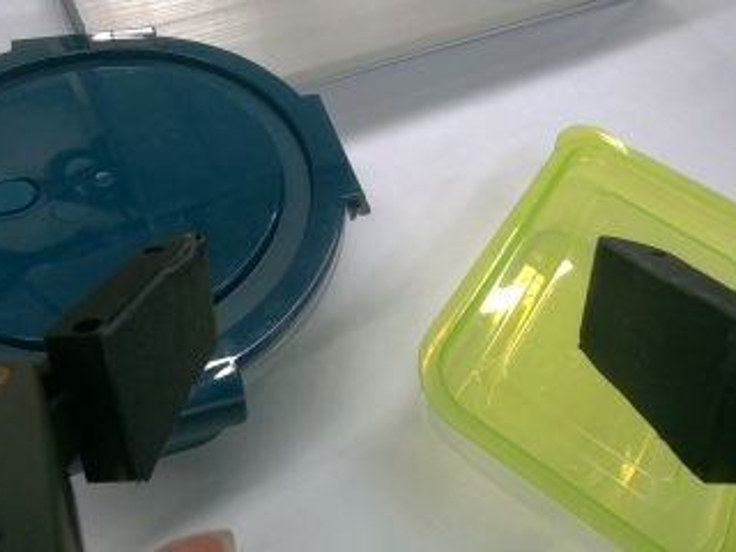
The depth at point x=235, y=401 is 128 millimeters.
The depth at point x=633, y=272 is 91 millimeters.
Of the two, point x=502, y=472 and point x=661, y=33, the one nearest the camera is point x=502, y=472.
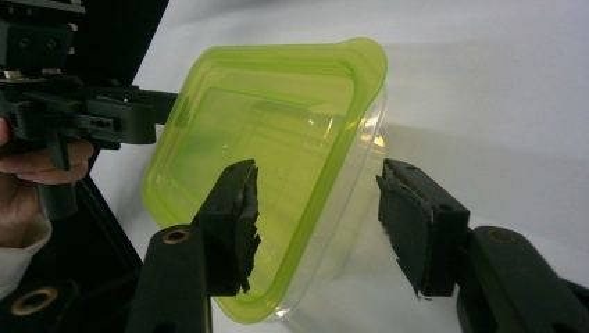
The depth at point x=486, y=121 is 119 millimeters.
The depth at point x=120, y=215 is 341 millimeters.
Of the two, point x=49, y=142 and point x=573, y=278, the one nearest the camera is point x=573, y=278.
